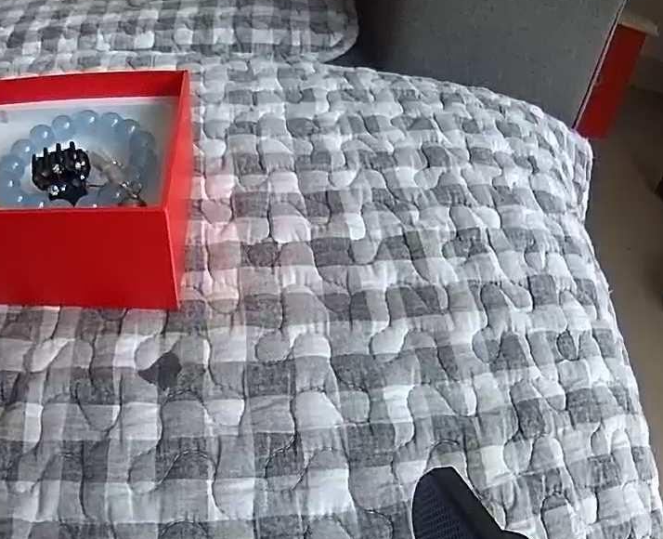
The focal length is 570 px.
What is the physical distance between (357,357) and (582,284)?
0.142 metres

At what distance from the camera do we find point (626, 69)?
1028mm

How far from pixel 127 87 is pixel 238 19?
219mm

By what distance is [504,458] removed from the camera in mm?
210

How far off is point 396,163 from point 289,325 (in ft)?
0.405

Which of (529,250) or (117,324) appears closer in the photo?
(117,324)

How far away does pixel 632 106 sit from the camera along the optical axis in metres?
1.330

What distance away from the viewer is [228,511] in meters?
0.178

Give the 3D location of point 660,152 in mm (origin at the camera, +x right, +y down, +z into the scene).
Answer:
(811, -287, 1198)

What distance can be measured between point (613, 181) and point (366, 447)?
1060 mm

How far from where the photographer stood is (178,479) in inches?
7.13

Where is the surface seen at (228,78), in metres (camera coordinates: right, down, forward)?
(-0.061, -0.123, 0.348)

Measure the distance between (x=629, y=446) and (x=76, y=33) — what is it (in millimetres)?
467

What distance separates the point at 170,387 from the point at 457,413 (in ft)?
0.371

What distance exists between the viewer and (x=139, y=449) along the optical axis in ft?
0.612

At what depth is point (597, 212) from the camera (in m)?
0.978

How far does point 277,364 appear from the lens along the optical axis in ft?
0.714

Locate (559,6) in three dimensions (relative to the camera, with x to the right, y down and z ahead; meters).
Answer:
(0.180, -0.194, 0.374)

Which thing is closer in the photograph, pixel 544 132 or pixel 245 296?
pixel 245 296

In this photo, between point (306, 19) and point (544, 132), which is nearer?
point (544, 132)

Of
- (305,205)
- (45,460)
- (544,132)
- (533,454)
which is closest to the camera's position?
(45,460)

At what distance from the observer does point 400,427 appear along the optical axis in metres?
0.210

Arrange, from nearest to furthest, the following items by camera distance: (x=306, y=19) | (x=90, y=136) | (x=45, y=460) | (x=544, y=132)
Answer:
(x=45, y=460)
(x=90, y=136)
(x=544, y=132)
(x=306, y=19)
